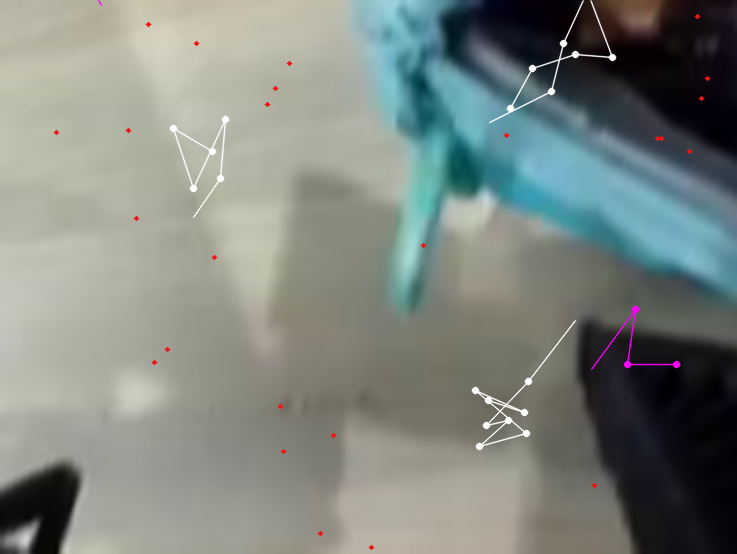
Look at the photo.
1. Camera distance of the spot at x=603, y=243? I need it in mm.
Maybe 257 mm.
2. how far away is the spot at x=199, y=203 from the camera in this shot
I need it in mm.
That's 314 mm.
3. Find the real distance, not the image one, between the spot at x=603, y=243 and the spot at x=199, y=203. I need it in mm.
Just about 102 mm.
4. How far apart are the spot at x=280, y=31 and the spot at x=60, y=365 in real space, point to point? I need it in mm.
Roughly 106 mm in a straight line.
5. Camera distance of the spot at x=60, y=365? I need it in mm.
I'd say 340 mm.
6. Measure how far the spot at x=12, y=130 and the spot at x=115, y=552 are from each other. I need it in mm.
About 111 mm apart.
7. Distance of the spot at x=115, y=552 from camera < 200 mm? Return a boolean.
false
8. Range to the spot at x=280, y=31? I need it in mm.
Approximately 298 mm.
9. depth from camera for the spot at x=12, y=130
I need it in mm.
I'd say 334 mm.
